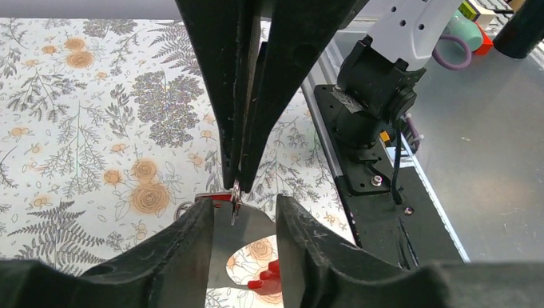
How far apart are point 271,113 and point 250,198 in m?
0.310

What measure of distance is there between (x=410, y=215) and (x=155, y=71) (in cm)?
42.2

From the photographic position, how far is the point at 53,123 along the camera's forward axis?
1.435ft

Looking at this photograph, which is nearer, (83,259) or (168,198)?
(83,259)

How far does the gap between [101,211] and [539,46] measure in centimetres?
90.1

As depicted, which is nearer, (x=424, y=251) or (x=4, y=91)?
(x=424, y=251)

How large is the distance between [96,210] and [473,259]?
1.465ft

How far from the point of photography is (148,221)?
38.0 centimetres

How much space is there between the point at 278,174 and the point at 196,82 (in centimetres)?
20.2

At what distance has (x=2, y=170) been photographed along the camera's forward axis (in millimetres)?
384

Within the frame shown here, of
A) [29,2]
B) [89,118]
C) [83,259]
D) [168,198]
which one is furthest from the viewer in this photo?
[29,2]

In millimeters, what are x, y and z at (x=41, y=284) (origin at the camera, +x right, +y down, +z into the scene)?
(-23, 13, 32)

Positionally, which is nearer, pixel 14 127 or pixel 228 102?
pixel 228 102

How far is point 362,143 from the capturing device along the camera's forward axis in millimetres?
482

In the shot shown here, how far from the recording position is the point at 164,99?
1.631 feet

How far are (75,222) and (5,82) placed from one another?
263mm

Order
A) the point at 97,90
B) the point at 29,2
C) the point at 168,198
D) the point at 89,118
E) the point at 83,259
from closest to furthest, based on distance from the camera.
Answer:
the point at 83,259 → the point at 168,198 → the point at 89,118 → the point at 97,90 → the point at 29,2

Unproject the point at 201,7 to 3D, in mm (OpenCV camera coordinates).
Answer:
(-19, -39, 90)

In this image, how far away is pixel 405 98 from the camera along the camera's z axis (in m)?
0.384

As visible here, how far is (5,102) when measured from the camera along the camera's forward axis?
0.445 meters

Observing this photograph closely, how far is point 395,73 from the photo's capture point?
0.379m

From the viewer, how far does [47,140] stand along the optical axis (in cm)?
42.0

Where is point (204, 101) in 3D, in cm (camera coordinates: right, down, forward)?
(-10.2, -7.8, 50.9)
